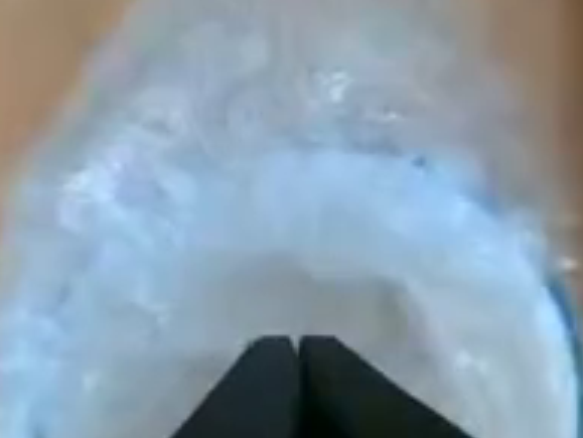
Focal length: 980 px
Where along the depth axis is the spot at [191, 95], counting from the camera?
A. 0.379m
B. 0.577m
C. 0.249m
C
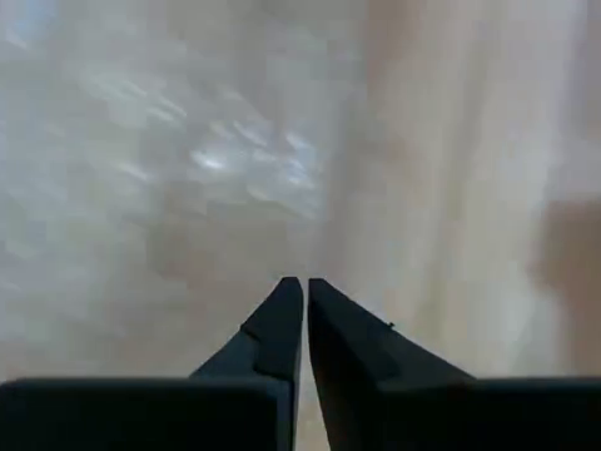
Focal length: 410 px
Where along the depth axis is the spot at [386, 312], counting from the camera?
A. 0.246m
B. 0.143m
B
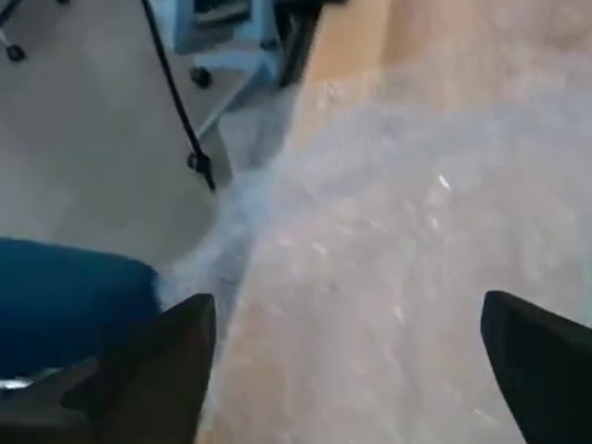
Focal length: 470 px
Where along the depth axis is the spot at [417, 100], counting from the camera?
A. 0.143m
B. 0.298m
B
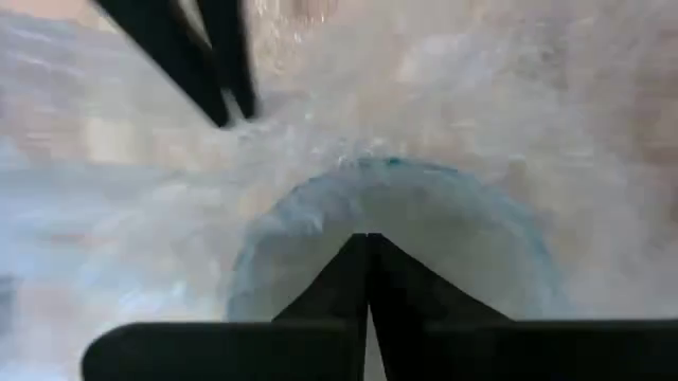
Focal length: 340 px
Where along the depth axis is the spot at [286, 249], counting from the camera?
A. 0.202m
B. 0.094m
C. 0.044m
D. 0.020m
A
